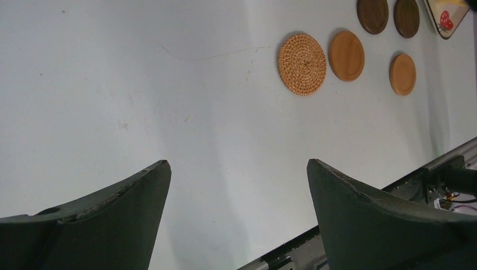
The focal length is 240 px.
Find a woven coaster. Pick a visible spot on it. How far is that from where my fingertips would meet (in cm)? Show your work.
Where the fingertips would meet: at (237, 166), depth ≈ 14.9 cm
Woven coaster: at (302, 57), depth ≈ 38.7 cm
Ahead = object depth - fingertip depth = 38.7 - 14.9 = 23.8 cm
Right of the fingertips ≈ 10.1 cm
Down from the fingertips ≈ -14.3 cm
Straight-line distance = sqrt(ahead^2 + right^2 + down^2) = sqrt(23.8^2 + 10.1^2 + (-14.3)^2) = 29.5 cm
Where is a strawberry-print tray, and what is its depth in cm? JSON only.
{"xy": [446, 13], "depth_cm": 59.6}
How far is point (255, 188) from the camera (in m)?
0.362
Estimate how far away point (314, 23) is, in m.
0.403
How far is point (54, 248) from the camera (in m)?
0.057
